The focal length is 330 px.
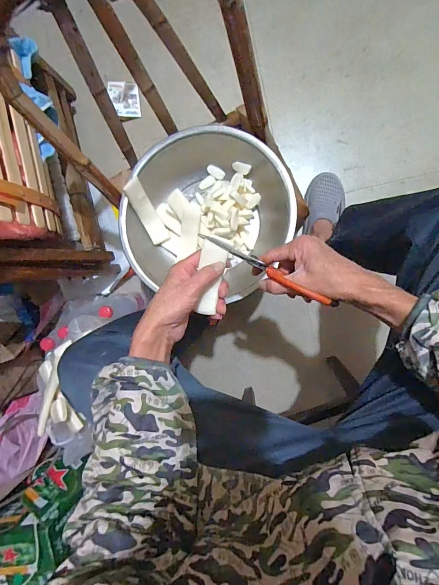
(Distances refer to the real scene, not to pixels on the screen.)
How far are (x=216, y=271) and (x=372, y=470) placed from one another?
28.1 cm

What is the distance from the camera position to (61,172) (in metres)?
0.83

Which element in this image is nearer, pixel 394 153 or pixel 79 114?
pixel 394 153

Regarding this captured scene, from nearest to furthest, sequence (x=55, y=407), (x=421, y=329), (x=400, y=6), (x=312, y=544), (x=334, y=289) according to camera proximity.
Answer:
(x=312, y=544) → (x=421, y=329) → (x=334, y=289) → (x=55, y=407) → (x=400, y=6)

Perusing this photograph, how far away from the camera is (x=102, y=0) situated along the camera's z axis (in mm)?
443

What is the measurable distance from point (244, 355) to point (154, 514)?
641mm

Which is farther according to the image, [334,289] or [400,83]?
[400,83]

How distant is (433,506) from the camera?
9.61 inches

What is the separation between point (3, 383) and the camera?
831mm

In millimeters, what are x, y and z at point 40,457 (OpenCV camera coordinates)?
(-469, 433, 863)

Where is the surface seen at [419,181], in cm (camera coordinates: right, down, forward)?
(54.3, -30.2, 89.1)

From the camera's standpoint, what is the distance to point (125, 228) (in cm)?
65.5

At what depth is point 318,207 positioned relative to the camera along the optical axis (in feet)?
2.89

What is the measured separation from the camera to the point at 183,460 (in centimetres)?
38.9

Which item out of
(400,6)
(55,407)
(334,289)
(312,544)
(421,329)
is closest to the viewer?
(312,544)

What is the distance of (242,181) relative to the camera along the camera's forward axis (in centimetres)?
66.2

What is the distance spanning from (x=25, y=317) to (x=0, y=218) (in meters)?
0.37

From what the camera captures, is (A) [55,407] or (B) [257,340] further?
(B) [257,340]

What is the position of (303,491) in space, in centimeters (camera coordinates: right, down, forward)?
(7.6, 17.9, 29.6)

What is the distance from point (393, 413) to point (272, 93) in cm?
86.0

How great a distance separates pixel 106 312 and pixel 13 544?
49.2 cm

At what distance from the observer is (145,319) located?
42.4cm

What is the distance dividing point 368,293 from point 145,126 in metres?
0.89
